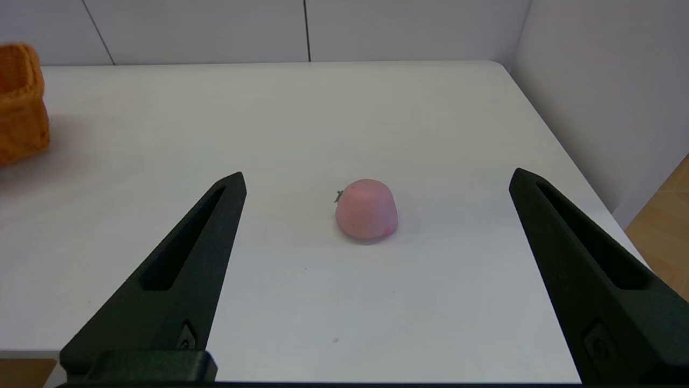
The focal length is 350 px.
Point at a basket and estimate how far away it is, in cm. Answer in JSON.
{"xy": [25, 135], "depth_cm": 40.8}
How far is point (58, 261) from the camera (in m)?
0.318
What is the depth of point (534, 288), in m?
0.283
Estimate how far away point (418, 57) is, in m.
0.651
